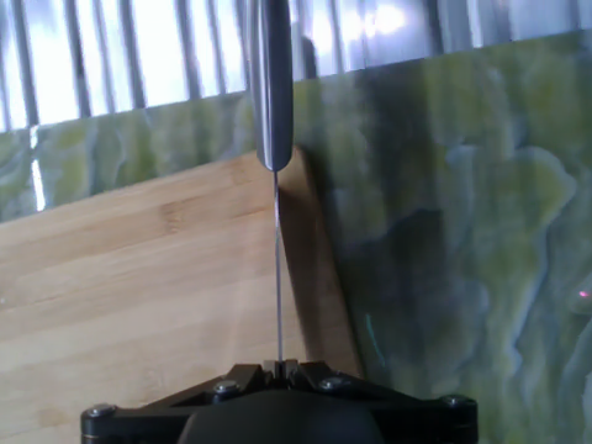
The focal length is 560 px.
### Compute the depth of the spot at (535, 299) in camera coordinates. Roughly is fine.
Close to 344 mm.

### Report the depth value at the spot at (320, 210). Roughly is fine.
Maybe 353 mm.

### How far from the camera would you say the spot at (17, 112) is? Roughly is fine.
396 mm or so.

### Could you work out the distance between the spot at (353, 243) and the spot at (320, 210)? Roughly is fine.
My estimate is 31 mm.

